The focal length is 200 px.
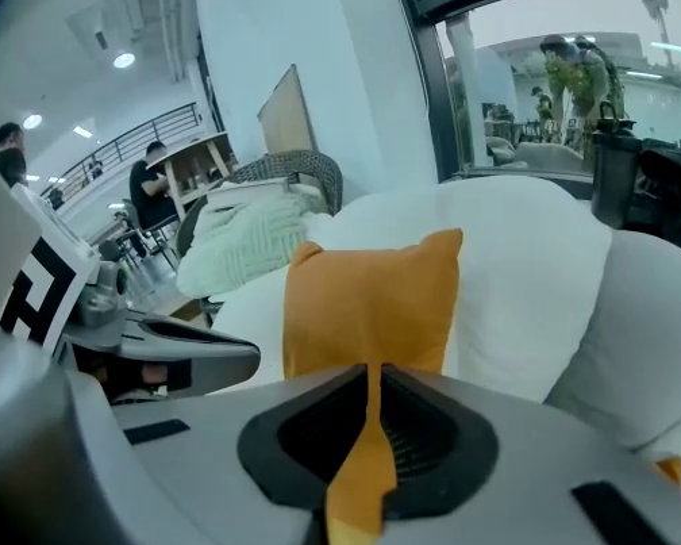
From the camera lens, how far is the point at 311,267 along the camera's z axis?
0.660 feet

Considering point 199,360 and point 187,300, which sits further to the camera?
point 187,300

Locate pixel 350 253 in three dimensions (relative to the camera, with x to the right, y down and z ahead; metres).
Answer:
(0.009, -0.017, 0.188)

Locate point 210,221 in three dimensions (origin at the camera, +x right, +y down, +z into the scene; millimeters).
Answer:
(-358, -134, 512)

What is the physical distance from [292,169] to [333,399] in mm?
732

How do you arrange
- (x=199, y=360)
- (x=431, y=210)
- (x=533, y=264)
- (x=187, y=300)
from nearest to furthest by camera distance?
(x=199, y=360) → (x=533, y=264) → (x=431, y=210) → (x=187, y=300)

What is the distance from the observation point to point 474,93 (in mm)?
546

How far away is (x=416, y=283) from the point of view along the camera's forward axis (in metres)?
0.140

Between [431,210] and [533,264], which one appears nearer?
[533,264]

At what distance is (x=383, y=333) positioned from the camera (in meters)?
0.142

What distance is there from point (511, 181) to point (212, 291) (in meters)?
0.579

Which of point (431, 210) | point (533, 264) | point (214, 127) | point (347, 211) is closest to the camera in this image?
point (533, 264)

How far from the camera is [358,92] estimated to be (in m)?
0.413

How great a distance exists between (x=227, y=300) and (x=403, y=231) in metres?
0.307

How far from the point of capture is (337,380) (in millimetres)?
93

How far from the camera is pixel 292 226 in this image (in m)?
0.373

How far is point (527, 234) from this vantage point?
0.594 feet

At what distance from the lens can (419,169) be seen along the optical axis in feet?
1.836

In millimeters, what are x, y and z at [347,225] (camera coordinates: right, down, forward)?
(10, -71, 304)

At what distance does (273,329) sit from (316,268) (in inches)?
6.41

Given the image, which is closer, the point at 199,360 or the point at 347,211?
the point at 199,360

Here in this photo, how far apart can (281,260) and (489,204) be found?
34.1 centimetres

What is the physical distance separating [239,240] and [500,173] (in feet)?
2.437
